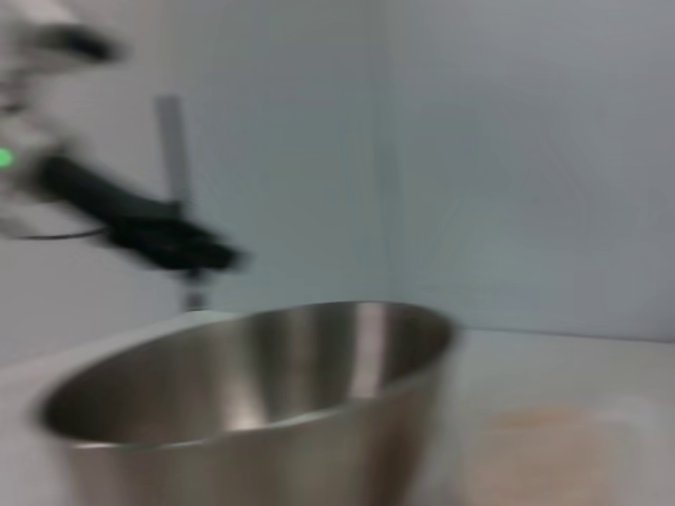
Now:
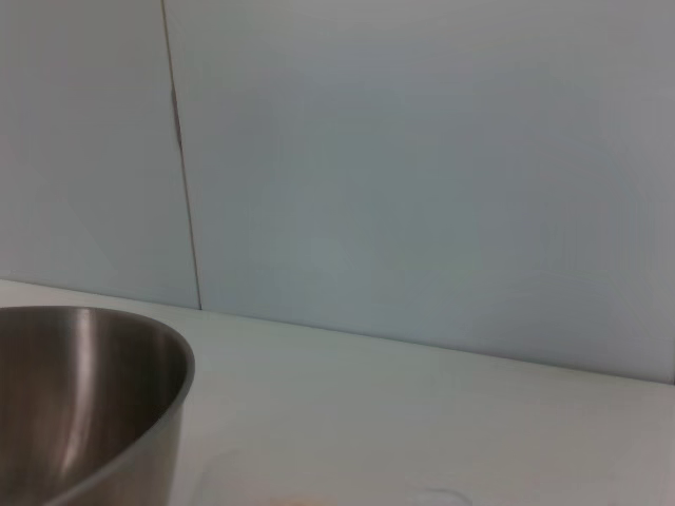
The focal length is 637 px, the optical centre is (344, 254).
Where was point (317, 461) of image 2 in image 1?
[561, 421]
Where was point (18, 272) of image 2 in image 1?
[271, 304]
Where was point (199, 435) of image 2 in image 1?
[457, 407]
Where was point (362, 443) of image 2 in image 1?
[596, 409]
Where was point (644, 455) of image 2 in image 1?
out of view
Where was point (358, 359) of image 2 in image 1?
[576, 354]
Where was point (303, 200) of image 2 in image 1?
[513, 222]
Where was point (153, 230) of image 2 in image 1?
[382, 260]
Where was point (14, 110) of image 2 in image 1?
[268, 176]
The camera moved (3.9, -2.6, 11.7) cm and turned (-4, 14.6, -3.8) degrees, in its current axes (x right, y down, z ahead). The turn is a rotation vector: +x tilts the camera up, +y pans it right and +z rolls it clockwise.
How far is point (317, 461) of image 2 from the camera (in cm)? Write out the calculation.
Match in image 1: (561, 421)
Lens distortion: small
Without the rotation = (561, 421) rotated by (4, -14.6, 3.8) degrees = (380, 375)
Parallax in y = 375 - 461 = -86 px
Pixels from centre = 375 - 254 = 121 px
Depth = (focal length * move down - pixels from centre * move ahead) / parallax = (637 * (-2.6) - 121 * 11.7) / (-86) = (-1656.2 - 1415.7) / (-86) = -3071.9 / (-86) = 35.7 cm
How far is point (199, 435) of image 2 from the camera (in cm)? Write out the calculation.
Match in image 1: (457, 407)
Lens distortion: small
Without the rotation = (457, 407) rotated by (4, -14.6, 3.8) degrees = (284, 361)
Parallax in x = 284 - 199 = 85 px
Pixels from centre = 284 - 344 = -60 px
Depth = (focal length * move right - pixels from centre * move ahead) / parallax = (637 * 3.9 - (-60) * 11.7) / 85 = (2484.3 - (-702)) / 85 = 3186.3 / 85 = 37.5 cm
